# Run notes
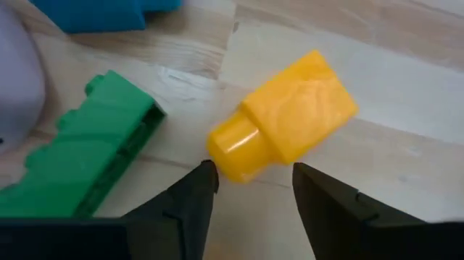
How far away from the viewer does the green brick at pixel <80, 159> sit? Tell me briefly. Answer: 7.9 cm, roughly.
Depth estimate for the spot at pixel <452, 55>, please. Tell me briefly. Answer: Estimated at 14.4 cm.
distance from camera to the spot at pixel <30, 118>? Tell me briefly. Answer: 9.9 cm from the camera.
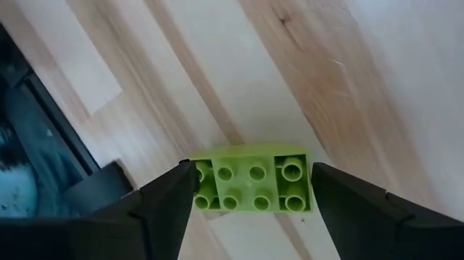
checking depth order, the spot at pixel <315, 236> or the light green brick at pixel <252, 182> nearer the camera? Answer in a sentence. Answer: Pretty sure it's the light green brick at pixel <252, 182>.
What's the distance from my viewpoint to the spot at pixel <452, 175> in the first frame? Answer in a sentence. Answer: It's about 13.6 cm away.
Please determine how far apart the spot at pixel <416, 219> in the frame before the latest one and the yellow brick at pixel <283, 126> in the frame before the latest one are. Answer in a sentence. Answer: My estimate is 4.8 cm.
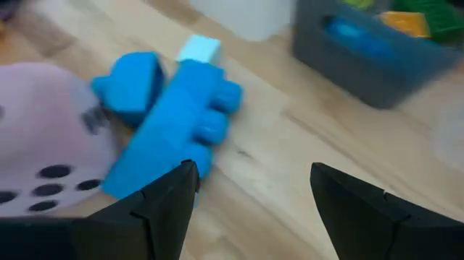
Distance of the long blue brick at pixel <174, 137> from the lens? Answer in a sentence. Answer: I'd estimate 17.8 cm.
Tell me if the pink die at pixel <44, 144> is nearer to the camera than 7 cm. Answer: no
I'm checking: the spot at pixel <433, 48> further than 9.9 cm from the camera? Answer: yes
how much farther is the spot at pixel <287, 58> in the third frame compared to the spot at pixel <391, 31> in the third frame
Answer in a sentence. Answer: It's 9.2 cm farther away.
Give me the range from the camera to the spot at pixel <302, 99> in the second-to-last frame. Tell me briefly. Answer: Somewhere near 12.0 cm.
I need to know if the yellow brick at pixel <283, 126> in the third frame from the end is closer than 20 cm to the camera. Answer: yes
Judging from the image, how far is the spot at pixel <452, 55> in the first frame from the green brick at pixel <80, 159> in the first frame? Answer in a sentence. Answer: I'd say 20.5 cm.
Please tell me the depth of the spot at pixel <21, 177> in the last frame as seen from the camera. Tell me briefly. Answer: Somewhere near 13.0 cm.
